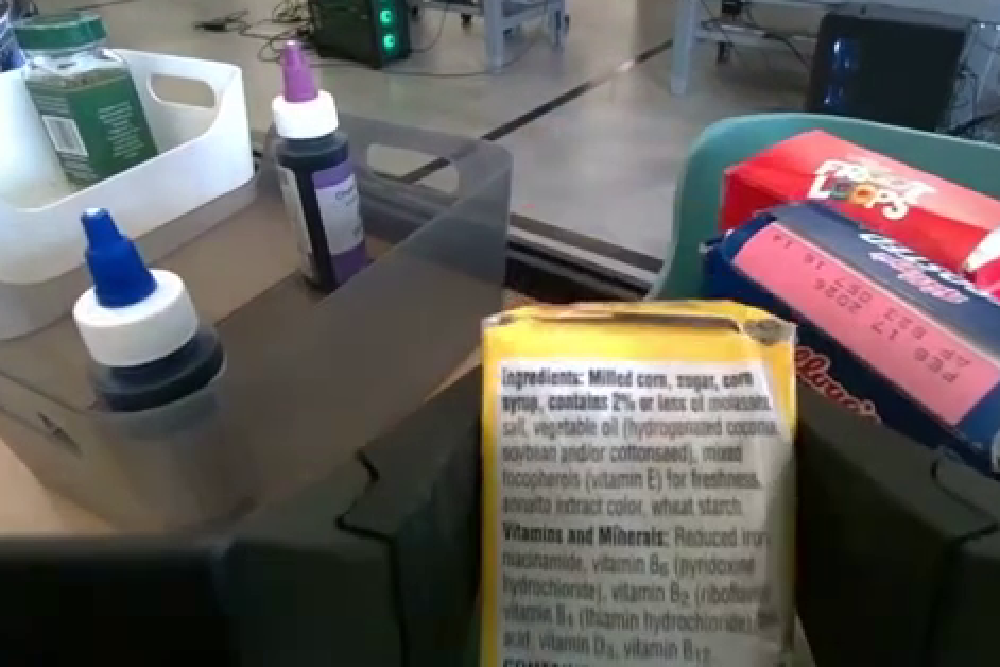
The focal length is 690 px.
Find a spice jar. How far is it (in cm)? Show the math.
Pixel: (75, 73)
Edge pixels: (39, 110), (128, 72)
Size in pixels = sqrt((128 - 39)^2 + (110 - 72)^2) = 97 px
True size ≈ 5.5 cm
Depth = focal length * true size / size in pixels = 690 * 5.5 / 97 = 39.1 cm
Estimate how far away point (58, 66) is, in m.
0.400
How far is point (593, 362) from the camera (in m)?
0.085
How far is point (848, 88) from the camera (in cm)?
253.6
